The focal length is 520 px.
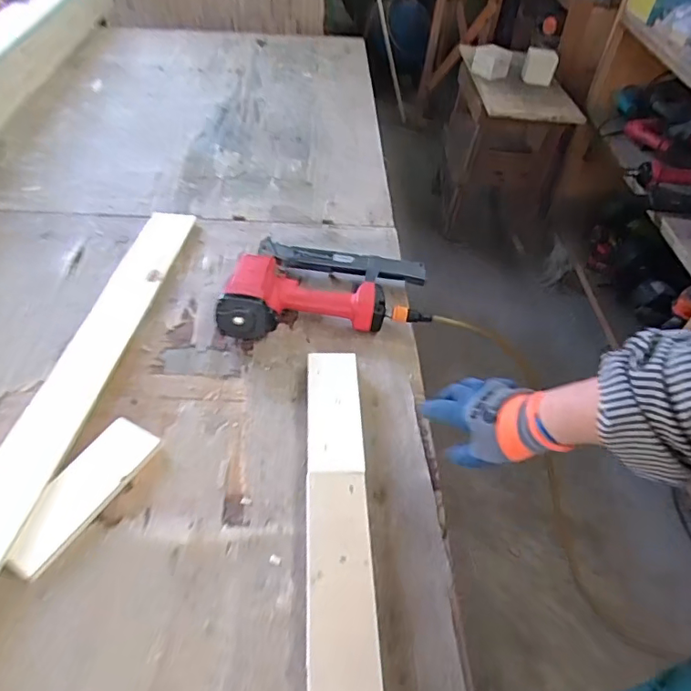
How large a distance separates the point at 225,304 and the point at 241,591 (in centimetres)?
39.3

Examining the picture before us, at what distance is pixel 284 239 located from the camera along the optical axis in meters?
1.05

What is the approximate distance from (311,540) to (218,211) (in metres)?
0.74

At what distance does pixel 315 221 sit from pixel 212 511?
66.5 cm

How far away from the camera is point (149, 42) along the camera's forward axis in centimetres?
180.3

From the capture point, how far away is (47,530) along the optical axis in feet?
1.93

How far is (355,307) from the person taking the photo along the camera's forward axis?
0.85m

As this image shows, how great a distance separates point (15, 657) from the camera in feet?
1.66

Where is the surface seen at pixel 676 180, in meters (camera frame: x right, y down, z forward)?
(0.934, -0.464, 1.479)

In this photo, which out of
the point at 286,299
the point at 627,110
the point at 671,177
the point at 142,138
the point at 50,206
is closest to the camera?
the point at 286,299

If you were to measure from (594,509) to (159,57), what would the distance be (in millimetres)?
1898

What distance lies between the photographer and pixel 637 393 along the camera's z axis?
0.41 m

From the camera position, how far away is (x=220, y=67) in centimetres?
171.5

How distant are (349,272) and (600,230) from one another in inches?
47.81

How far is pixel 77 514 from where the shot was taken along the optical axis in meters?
0.60

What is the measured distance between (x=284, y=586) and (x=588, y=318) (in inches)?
67.64

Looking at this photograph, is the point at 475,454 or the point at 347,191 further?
the point at 347,191

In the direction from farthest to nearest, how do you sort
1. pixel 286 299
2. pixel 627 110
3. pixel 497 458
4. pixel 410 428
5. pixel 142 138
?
pixel 627 110 > pixel 142 138 > pixel 286 299 > pixel 410 428 > pixel 497 458

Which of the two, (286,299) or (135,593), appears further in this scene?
(286,299)

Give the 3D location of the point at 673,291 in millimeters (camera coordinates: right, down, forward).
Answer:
(1027, -170, 1644)

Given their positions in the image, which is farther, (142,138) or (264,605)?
(142,138)

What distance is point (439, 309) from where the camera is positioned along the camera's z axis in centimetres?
201.1

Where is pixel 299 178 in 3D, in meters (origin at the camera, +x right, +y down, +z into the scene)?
(-0.107, -0.390, 1.223)
